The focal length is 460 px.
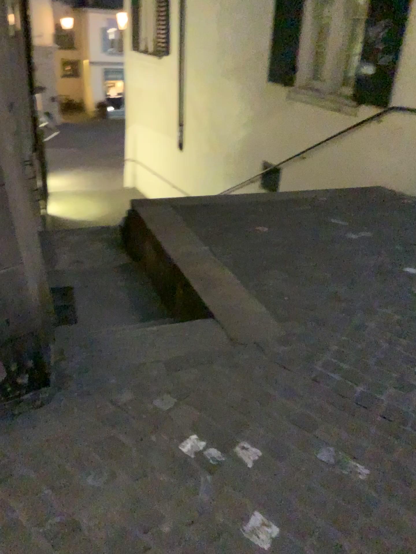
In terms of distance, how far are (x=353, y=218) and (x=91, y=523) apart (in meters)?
3.56

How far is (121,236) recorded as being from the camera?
15.9 ft

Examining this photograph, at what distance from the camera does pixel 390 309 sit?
8.96ft

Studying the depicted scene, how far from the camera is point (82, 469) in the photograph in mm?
1552

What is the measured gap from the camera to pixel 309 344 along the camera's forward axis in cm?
238

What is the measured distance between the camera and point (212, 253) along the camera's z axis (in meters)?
3.40

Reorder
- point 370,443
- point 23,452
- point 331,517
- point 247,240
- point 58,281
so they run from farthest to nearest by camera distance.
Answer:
point 58,281, point 247,240, point 370,443, point 23,452, point 331,517

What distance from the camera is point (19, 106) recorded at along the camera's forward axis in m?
2.06

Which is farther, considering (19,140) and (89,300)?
(89,300)

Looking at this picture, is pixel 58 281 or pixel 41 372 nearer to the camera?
pixel 41 372

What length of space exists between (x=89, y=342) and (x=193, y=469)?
0.97 meters

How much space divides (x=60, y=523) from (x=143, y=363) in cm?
90

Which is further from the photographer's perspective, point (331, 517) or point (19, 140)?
point (19, 140)

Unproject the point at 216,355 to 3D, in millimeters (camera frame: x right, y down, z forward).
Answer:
(47, 416, 2277)

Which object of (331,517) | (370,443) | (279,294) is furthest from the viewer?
(279,294)

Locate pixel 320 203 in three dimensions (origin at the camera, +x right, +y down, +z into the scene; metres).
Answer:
(1.16, -0.69, 4.69)

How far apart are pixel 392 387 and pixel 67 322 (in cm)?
184

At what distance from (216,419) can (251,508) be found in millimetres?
421

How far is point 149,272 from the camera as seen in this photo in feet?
13.3

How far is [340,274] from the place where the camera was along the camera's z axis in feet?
10.3

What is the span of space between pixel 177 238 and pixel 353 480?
240 centimetres

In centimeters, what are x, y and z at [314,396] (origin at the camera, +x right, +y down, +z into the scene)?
(47, 55, 201)

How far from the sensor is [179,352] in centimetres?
229
